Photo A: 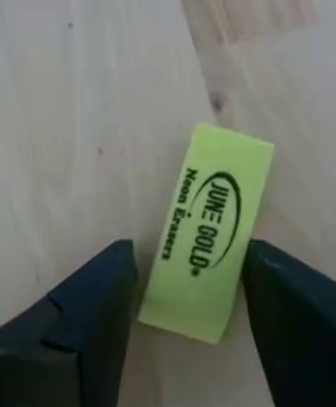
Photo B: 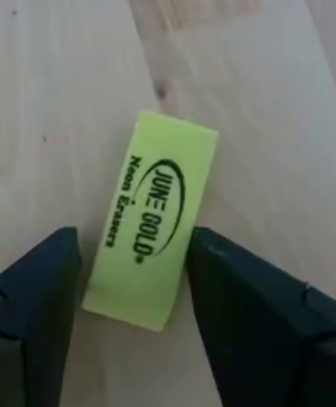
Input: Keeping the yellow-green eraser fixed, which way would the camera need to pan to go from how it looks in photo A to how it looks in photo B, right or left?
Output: right
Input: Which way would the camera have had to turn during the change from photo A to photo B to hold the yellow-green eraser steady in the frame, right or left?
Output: left
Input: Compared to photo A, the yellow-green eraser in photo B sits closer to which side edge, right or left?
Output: left
